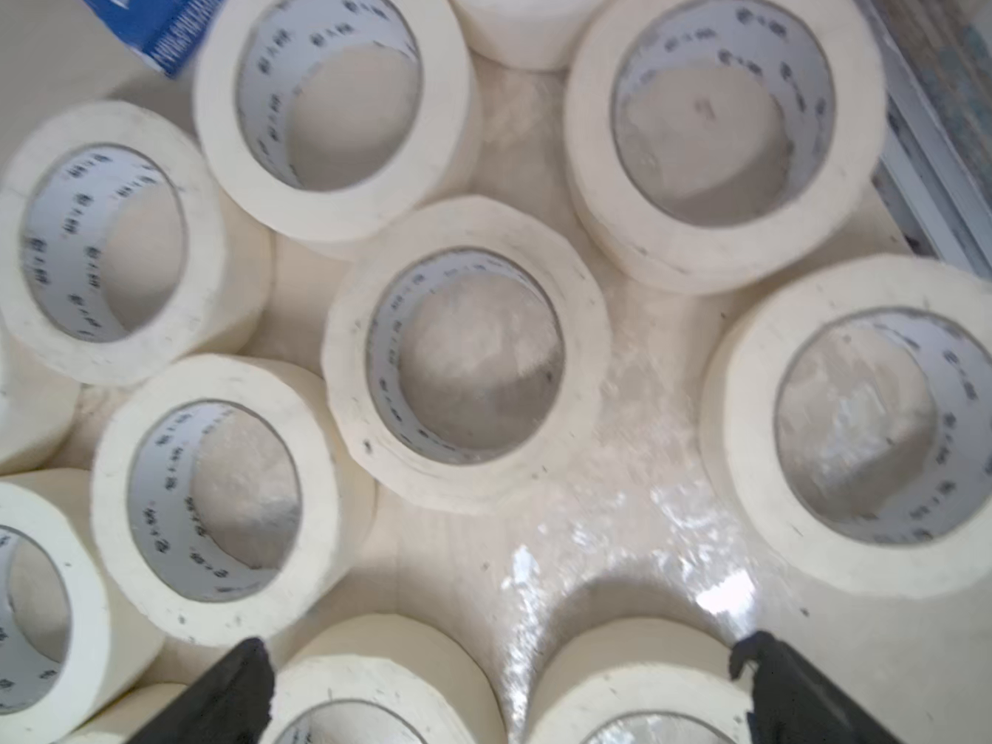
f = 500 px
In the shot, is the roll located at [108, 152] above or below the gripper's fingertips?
Above.
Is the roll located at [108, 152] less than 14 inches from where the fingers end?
Yes.
